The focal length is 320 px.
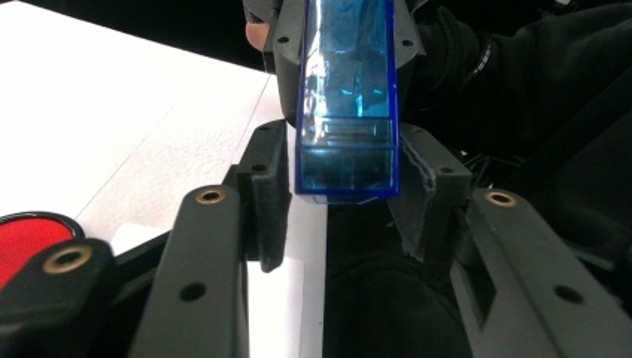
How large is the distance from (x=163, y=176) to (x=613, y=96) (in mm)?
402

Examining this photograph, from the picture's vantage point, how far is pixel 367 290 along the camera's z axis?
0.278 metres

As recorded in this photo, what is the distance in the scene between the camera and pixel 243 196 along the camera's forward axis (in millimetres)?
84

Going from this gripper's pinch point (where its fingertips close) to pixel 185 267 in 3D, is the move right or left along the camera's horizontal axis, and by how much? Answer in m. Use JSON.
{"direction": "left", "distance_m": 0.028}

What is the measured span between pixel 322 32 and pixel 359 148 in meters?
0.044

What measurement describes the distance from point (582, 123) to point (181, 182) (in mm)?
373

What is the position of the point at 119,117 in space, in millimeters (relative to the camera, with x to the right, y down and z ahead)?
(-214, -68, 350)

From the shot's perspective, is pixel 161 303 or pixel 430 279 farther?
pixel 430 279

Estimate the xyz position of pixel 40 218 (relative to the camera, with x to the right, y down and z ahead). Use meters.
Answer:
(-0.193, 0.028, 0.225)

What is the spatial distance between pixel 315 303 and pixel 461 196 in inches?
7.51

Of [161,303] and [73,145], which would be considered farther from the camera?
[73,145]

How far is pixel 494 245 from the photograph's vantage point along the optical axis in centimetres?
6.4

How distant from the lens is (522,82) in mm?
332

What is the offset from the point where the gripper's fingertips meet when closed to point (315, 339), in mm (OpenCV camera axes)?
(-5, 117, 119)

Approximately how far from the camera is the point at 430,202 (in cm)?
8.6

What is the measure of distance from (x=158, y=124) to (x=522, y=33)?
411mm

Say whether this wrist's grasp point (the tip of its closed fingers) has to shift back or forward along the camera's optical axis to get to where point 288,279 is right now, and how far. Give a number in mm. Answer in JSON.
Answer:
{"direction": "forward", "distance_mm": 148}

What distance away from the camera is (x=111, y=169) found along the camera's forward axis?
29.1 cm

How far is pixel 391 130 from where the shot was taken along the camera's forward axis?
101mm

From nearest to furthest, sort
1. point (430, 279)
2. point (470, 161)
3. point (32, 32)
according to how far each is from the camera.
point (430, 279) < point (32, 32) < point (470, 161)

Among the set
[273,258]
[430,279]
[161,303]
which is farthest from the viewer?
[430,279]

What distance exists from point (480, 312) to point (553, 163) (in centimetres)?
31.8

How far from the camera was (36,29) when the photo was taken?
0.439m

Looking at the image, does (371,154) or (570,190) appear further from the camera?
(570,190)

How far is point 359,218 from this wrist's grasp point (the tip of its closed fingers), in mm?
266

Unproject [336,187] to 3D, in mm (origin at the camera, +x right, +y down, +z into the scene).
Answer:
(6, 3, 103)

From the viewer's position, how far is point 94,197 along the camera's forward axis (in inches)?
10.40
